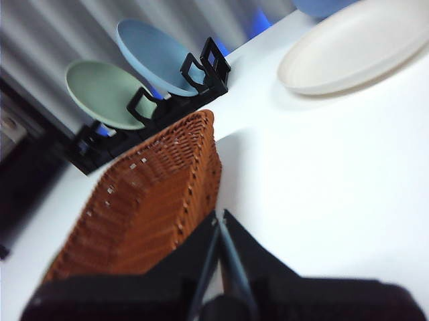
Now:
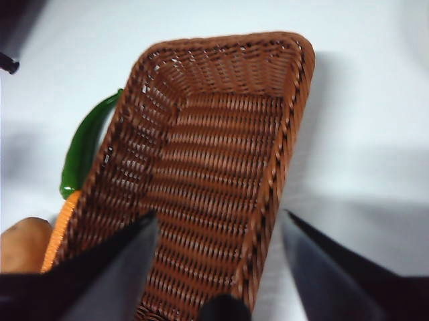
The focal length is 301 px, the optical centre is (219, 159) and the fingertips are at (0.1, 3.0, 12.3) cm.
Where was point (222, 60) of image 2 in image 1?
[162, 149]
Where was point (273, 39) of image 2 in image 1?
[188, 117]
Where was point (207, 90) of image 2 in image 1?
[159, 180]
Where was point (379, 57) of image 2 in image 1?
[264, 119]
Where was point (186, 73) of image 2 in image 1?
[141, 173]
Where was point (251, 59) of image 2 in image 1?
[180, 139]
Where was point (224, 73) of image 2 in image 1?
[166, 159]
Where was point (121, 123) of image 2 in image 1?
[90, 215]
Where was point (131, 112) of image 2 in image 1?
[98, 207]
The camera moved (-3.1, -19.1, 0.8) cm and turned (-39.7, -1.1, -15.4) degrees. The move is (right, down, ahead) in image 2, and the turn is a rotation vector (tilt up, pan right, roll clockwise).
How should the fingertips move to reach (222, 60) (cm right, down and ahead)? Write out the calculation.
Same point in image 1: (162, 149)
Lens distortion: small
Corrected for the turn = (162, 149) rotated by (39.7, 1.1, 15.4) degrees = (191, -127)
Disparity in y = -127 - 60 = -187 px
Pixels from centre = -127 - 159 = -286 px
Depth = (focal length * move down - pixels from centre * move ahead) / disparity = (301 * (-19.1) - (-286) * 0.8) / (-187) = (-5749.1 - (-228.8)) / (-187) = -5520.3 / (-187) = 29.5 cm
Right of the camera = (x - centre x) * depth / focal length = (222 - 219) * 29.5 / 301 = 0.3 cm
Down from the camera = (y - centre y) * depth / focal length = (60 - 159) * 29.5 / 301 = -9.7 cm
From the fingertips = (right, down, depth) - fingertips = (0.3, -9.7, 29.5) - (0.1, 3.0, 12.3) = (0.2, -12.7, 17.2) cm
Would the fingertips close on that exact spot? no
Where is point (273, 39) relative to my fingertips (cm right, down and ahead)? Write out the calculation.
Same point in image 1: (188, 117)
Lens distortion: small
Corrected for the turn = (188, 117) rotated by (39.7, 1.1, 15.4) degrees = (237, -179)
Disparity in y = -179 - 39 = -218 px
Pixels from centre = -179 - 159 = -338 px
Depth = (focal length * move down - pixels from centre * move ahead) / disparity = (301 * (-19.1) - (-338) * 0.8) / (-218) = (-5749.1 - (-270.4)) / (-218) = -5478.7 / (-218) = 25.1 cm
Right of the camera = (x - centre x) * depth / focal length = (273 - 219) * 25.1 / 301 = 4.5 cm
Down from the camera = (y - centre y) * depth / focal length = (39 - 159) * 25.1 / 301 = -10.0 cm
From the fingertips = (right, down, depth) - fingertips = (4.5, -10.0, 25.1) - (0.1, 3.0, 12.3) = (4.4, -13.0, 12.8) cm
Would the fingertips close on that exact spot? no
